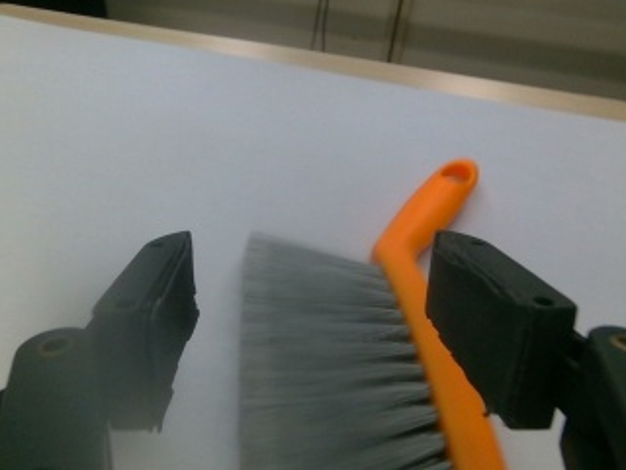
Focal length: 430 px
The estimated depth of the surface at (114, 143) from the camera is 26.9 centimetres.
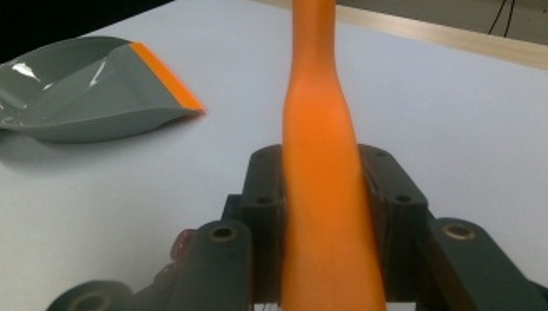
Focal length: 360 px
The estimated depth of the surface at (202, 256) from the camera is 6.6 centimetres.
